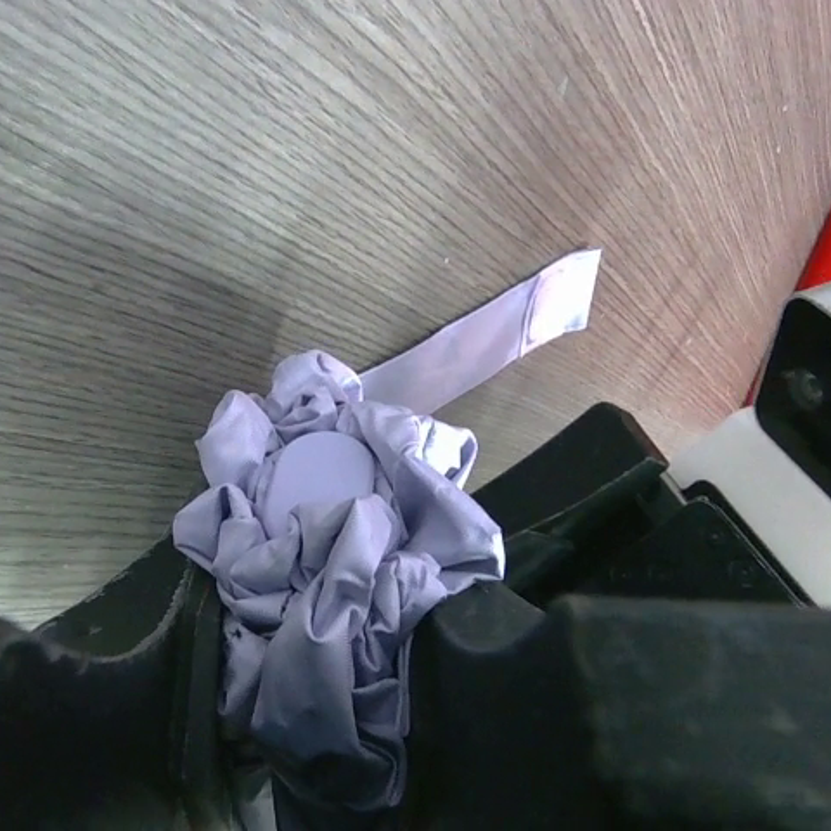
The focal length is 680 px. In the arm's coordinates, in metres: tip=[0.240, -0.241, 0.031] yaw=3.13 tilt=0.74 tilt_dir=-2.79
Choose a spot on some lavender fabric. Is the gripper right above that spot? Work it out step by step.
Lavender fabric: at (326, 598)
Where the gripper would land: (252, 456)
Gap right in the picture ≈ -0.032 m, after correcting for the viewing angle (in raw pixels, the point is right of the landing spot)
Gap up in the picture ≈ 0.033 m, after correcting for the viewing angle (in raw pixels, the point is below the landing spot)
Picture right, in the arm's axes = (cos(yaw), sin(yaw)) = (cos(3.13), sin(3.13)) = (-1.000, 0.012)
Picture up, in the arm's axes = (-sin(yaw), cos(yaw)) = (-0.012, -1.000)
Move = gap right × picture right + gap up × picture up = -0.032 × (-1.000, 0.012) + 0.033 × (-0.012, -1.000) = (0.032, -0.033) m
New position = tip + move = (0.240, -0.241) + (0.032, -0.033) = (0.272, -0.274) m
Distance to move = √(0.032² + (-0.033)²) = 0.046 m
Lined up (within 0.02 m)? 0.046 ≥ 0.02, so no
